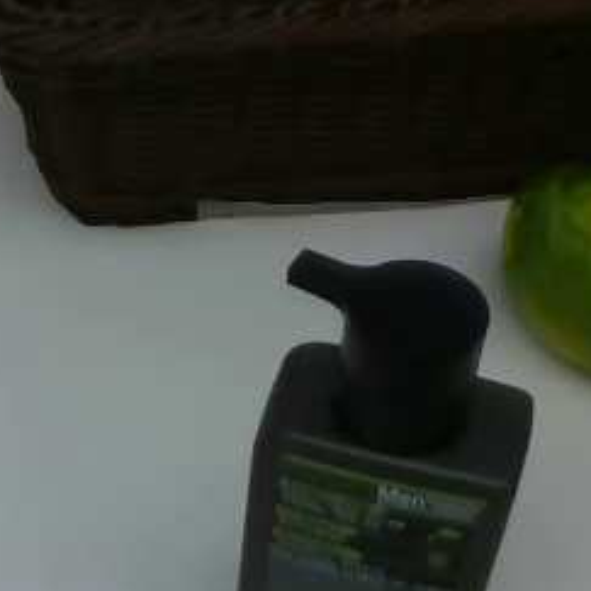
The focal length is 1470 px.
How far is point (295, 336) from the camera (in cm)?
50.6
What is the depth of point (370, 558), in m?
0.371
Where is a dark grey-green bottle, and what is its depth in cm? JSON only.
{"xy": [390, 456], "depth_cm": 34.6}
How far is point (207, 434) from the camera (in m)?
0.477
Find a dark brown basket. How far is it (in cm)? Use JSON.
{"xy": [239, 23], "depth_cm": 45.7}
